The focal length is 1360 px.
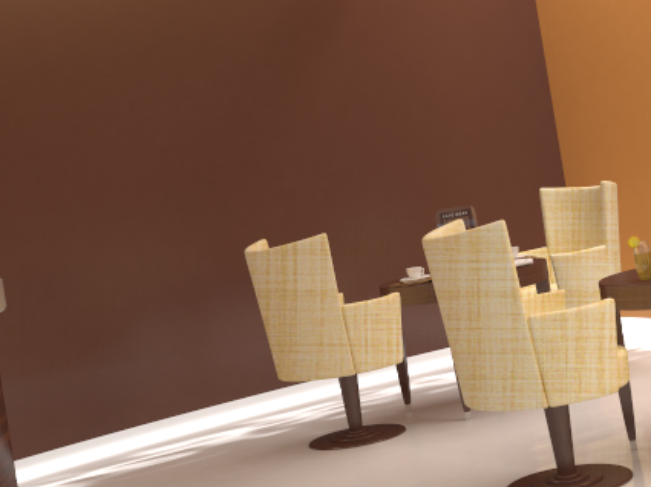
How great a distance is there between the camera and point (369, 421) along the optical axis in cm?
705

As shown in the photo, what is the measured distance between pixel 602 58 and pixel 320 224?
2.03 meters

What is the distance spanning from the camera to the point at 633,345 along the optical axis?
8037mm

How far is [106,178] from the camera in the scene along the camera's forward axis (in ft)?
24.9

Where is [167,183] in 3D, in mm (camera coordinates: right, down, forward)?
(-888, -347, 7786)

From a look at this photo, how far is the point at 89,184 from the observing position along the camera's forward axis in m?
7.53

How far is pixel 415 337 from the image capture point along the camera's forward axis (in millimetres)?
8516

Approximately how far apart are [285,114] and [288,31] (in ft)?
1.66

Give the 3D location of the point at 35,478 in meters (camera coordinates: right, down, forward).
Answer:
(-1.46, 1.18, 7.14)

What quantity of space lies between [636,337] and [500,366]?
3.81 meters

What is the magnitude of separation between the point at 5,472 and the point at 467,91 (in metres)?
5.04

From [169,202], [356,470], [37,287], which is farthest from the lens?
[169,202]

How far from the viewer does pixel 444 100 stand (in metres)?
8.64

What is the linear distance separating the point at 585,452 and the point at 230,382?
292cm

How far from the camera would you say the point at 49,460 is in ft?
24.3

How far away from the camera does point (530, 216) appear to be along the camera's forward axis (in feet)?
29.1

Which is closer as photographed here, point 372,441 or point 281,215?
point 372,441

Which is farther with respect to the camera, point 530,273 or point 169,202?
point 169,202

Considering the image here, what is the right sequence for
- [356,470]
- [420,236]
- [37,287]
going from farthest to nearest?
[420,236]
[37,287]
[356,470]

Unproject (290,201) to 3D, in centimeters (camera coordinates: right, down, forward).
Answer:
(-21, -25, 817)

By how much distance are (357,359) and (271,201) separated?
6.56 feet

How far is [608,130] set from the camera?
839cm

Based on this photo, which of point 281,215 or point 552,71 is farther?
point 552,71
